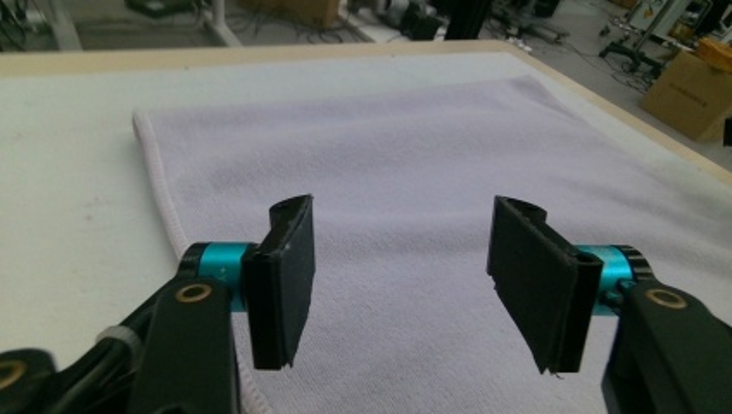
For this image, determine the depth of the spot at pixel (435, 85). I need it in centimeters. That's 36cm.
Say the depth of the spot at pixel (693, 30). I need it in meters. About 3.53m.
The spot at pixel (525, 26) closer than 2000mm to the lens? No
